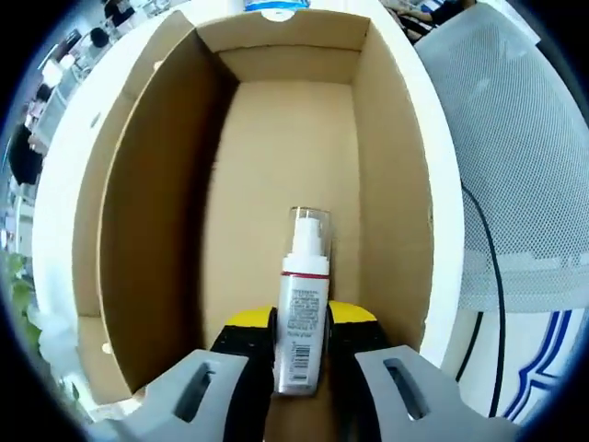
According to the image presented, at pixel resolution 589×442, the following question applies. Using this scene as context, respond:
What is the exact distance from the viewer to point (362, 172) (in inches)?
5.85

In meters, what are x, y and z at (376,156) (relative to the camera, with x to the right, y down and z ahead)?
(0.050, -0.041, 0.117)

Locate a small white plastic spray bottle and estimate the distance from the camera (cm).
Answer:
(301,318), 9.4 cm

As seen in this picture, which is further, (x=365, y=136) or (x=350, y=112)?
(x=350, y=112)

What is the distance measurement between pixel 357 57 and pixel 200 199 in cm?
19.4

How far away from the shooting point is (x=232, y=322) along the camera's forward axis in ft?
0.267

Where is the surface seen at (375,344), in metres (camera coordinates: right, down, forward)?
(0.029, 0.050, 0.062)

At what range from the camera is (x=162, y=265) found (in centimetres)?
11.2

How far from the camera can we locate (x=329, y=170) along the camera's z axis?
158 mm

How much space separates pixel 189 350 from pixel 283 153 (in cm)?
19.7

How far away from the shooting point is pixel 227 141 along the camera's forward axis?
0.158 metres

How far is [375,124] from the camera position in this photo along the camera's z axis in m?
0.115

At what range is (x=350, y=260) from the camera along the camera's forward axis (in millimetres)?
146

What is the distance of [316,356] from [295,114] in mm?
190

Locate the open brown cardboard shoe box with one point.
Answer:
(147, 230)

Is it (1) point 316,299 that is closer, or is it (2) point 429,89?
(1) point 316,299

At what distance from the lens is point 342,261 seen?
0.477 ft

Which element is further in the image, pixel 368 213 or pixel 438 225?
pixel 438 225

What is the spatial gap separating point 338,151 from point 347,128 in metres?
0.028
